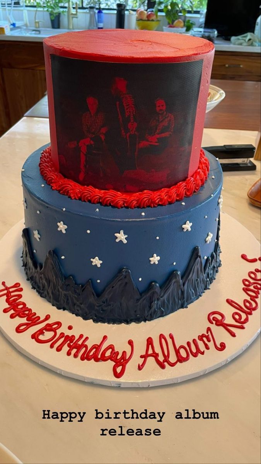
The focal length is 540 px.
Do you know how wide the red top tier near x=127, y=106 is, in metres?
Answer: 0.15 m.
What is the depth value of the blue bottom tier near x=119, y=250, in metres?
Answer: 0.54 m.
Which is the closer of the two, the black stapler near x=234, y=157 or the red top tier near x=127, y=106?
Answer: The red top tier.
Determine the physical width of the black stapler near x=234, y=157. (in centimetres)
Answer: 4 cm.
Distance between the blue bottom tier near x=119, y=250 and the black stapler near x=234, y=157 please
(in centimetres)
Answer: 44 cm.
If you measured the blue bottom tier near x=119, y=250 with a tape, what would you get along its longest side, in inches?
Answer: 8 in.
